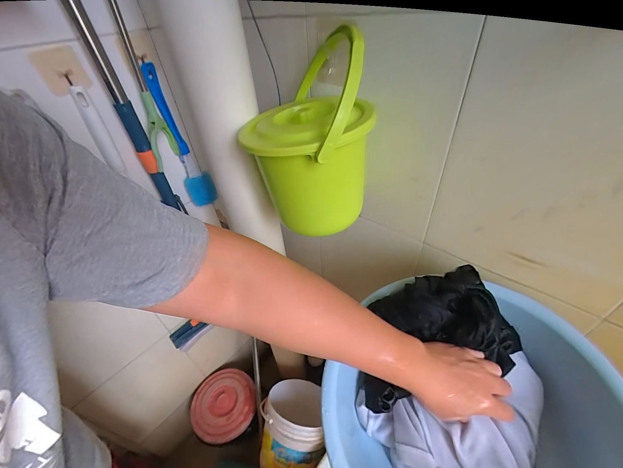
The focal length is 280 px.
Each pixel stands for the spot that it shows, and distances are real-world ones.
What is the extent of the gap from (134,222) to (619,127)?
0.484 metres

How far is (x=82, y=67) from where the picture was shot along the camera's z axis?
44.8 centimetres

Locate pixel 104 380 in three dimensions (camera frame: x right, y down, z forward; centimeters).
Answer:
(-51.4, 36.4, 68.6)

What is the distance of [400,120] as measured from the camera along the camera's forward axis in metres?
0.520

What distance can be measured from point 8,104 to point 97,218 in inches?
3.21

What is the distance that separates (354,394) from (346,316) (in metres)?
0.214

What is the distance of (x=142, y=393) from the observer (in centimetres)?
76.8

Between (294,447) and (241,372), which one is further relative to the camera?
(241,372)

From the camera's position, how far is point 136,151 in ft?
1.676

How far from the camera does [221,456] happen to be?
95.1 cm

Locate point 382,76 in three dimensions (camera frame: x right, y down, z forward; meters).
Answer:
(0.099, -0.218, 0.384)

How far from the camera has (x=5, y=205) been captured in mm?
160

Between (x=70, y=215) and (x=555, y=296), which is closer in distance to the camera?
(x=70, y=215)

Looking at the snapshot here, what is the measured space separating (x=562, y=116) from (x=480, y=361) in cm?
31.0

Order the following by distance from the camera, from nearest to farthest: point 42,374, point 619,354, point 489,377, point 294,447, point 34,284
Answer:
1. point 34,284
2. point 42,374
3. point 489,377
4. point 619,354
5. point 294,447

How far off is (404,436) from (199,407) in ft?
2.480

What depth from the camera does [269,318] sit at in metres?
0.277

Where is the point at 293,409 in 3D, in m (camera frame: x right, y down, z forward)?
(-0.056, 0.542, 0.855)

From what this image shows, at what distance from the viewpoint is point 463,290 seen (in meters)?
0.393

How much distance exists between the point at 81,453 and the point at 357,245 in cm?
57.1

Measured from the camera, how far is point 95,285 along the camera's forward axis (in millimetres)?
207

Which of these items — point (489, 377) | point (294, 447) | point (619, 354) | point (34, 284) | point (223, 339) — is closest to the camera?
point (34, 284)

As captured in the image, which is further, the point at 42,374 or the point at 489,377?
the point at 489,377
